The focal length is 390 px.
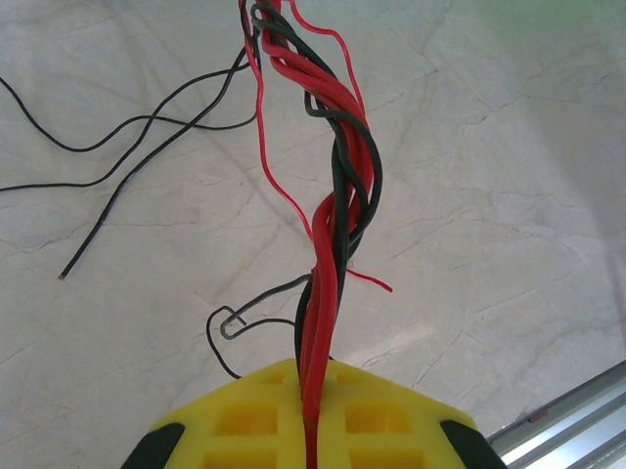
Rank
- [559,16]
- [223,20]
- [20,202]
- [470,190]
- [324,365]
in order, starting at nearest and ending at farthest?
[324,365], [20,202], [223,20], [470,190], [559,16]

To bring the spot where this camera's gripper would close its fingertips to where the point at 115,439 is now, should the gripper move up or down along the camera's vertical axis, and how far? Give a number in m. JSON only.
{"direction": "down", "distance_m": 0.082}

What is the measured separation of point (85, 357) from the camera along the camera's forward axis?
0.709 feet

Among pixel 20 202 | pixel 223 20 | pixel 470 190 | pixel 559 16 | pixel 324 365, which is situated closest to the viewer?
pixel 324 365

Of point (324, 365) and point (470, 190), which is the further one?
point (470, 190)

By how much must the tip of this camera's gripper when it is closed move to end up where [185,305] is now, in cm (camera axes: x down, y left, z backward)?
(0.7, 7.5, -13.9)

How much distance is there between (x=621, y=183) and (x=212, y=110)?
0.356 m

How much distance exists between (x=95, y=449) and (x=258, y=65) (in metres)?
0.251

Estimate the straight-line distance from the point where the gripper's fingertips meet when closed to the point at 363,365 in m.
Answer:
0.183

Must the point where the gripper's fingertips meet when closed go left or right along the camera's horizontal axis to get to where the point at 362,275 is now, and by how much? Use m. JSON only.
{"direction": "right", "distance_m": 0.037}

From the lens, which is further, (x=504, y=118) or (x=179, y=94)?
(x=504, y=118)

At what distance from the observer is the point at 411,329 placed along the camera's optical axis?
27.5 centimetres

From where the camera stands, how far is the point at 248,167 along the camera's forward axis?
0.246 meters

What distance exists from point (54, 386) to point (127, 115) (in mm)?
160

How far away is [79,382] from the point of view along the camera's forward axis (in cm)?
21.5

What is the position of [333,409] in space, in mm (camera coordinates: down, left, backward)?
(31, -4, -67)

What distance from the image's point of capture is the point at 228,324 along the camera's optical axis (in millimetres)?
239

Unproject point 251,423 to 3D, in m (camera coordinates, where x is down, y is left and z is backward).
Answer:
(0.036, 0.011, -0.072)

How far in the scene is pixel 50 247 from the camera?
213mm

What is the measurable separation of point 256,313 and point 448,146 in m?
0.187

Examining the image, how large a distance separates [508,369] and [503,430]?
4.7 centimetres

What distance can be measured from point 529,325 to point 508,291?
0.116ft

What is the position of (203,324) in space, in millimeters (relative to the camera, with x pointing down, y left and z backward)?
(55, 63, -235)

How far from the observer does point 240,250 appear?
243 millimetres

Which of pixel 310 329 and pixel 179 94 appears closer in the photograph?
pixel 310 329

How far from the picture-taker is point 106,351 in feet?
0.719

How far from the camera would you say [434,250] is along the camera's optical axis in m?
0.283
